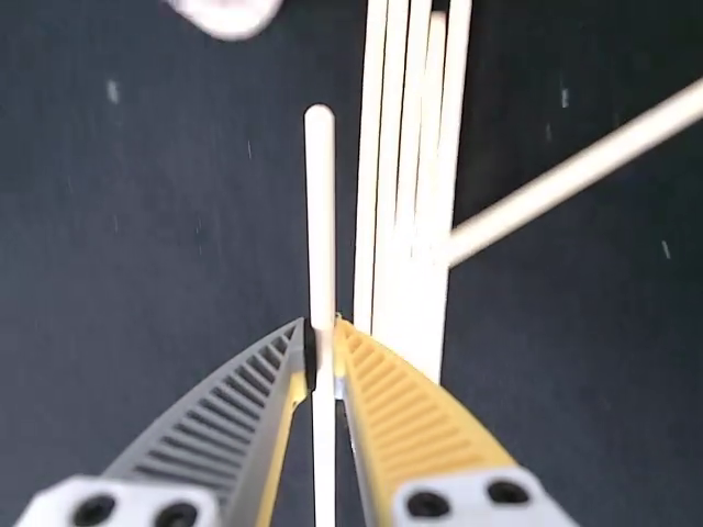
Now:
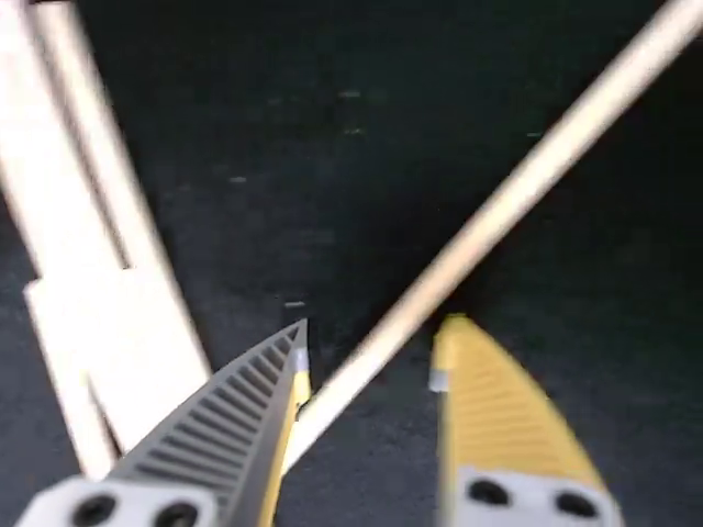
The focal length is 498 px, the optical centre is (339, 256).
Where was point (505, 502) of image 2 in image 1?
on the gripper
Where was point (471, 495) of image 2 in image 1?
on the gripper
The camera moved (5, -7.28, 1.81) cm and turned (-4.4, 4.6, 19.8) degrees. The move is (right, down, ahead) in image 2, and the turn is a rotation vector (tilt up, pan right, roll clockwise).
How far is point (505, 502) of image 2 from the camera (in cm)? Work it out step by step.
Same point in image 1: it moves with the camera, so can't triangulate
Depth by eye ~ 7.2 cm
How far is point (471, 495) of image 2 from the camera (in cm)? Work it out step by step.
Same point in image 1: it moves with the camera, so can't triangulate
Depth by eye ~ 7.2 cm
